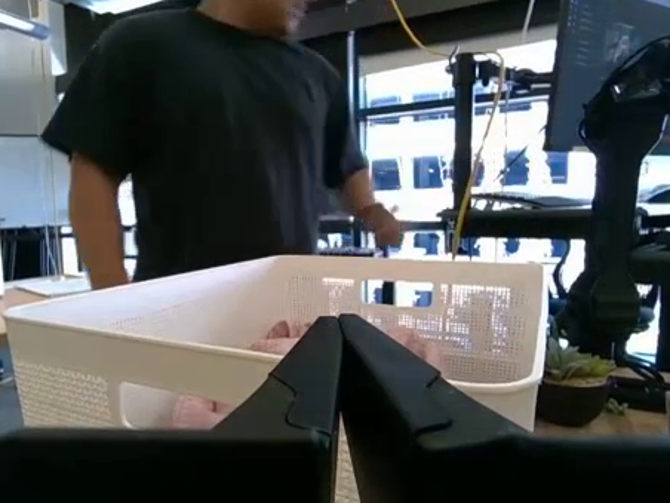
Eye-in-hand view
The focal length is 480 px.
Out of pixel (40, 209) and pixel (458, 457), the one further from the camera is pixel (40, 209).
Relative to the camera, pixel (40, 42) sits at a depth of 3.82m.
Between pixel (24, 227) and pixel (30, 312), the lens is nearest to pixel (30, 312).
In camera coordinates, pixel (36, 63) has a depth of 3.80m.
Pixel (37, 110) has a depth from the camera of 3.82m.
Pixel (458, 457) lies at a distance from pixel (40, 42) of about 4.89m.
